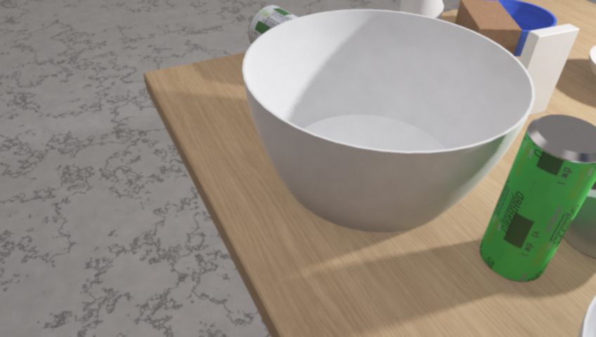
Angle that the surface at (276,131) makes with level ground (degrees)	84 deg
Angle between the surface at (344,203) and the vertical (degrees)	19 deg
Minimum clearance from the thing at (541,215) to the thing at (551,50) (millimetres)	195 mm
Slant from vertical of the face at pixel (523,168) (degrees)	0 deg
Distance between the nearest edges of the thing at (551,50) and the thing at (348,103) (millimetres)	75 mm
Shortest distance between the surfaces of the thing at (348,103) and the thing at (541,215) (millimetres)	9 mm
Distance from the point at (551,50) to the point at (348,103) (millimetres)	227 mm
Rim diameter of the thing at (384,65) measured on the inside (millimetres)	246 mm
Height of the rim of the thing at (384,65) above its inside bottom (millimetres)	113 mm
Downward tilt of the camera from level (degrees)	40 deg
